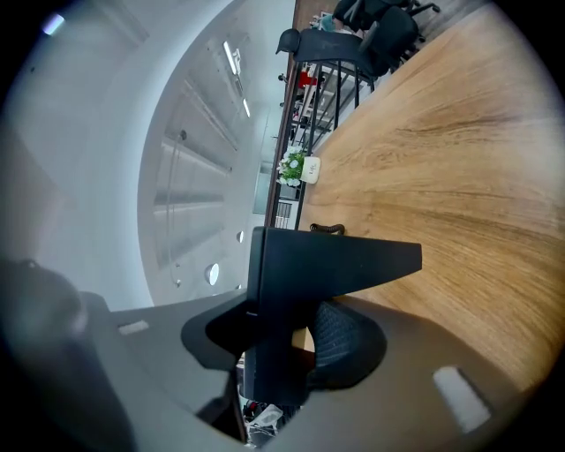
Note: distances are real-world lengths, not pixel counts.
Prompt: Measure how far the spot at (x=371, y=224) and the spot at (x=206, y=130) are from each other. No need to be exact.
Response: It comes to 421 cm.

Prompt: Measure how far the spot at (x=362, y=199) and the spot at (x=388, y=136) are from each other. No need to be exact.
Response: It comes to 13 cm.

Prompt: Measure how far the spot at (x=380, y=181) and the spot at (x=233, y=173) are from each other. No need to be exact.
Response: It comes to 539 cm.

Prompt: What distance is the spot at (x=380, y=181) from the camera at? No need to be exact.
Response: Maybe 20 cm.

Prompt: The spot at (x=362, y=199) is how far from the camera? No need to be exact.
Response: The spot at (x=362, y=199) sits about 26 cm away.

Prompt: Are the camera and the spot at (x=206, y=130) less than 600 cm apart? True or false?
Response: True

